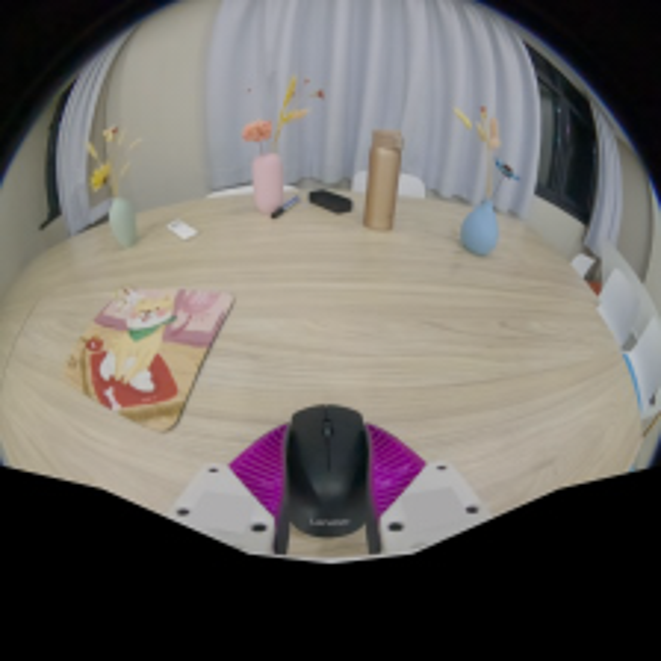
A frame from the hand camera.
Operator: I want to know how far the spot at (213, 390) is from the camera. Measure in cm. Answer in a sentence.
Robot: The spot at (213, 390) sits 23.3 centimeters from the camera.
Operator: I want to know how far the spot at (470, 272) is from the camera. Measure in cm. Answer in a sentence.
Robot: The spot at (470, 272) sits 42.3 centimeters from the camera.
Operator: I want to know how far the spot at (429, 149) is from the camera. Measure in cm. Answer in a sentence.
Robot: The spot at (429, 149) sits 92.1 centimeters from the camera.
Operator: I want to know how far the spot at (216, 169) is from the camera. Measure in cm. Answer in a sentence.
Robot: The spot at (216, 169) sits 90.5 centimeters from the camera.
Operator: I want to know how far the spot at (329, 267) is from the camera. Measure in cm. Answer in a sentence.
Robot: The spot at (329, 267) sits 39.6 centimeters from the camera.
